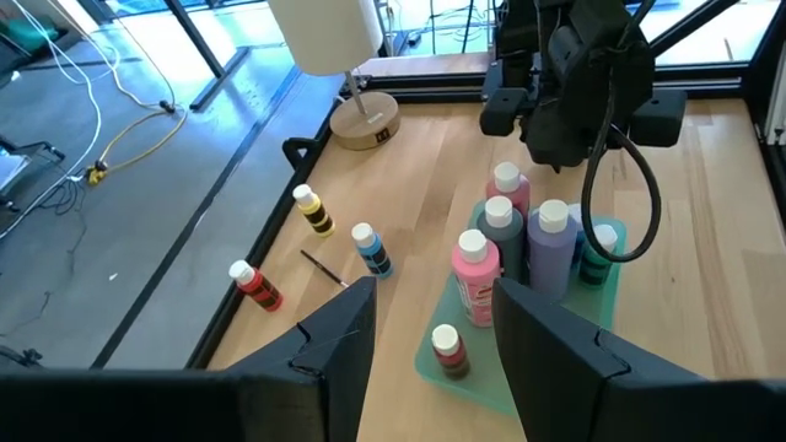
Operator: Which way must you shift to be aligned with the pink bottle at [475, 253]: left or right? Tell me briefly.
Robot: For alignment with the pink bottle at [475, 253], the direction of travel is right.
Operator: What's the straight-line gap from fingertip to the purple bottle at [553, 227]? Tell me briefly.
Robot: The gap between the jaw tips and the purple bottle at [553, 227] is about 31.5 cm.
Operator: If the end effector travels 65 cm straight along where it's pointed, does it stop short of the pink bottle at [475, 253]? Yes or no?
Robot: no
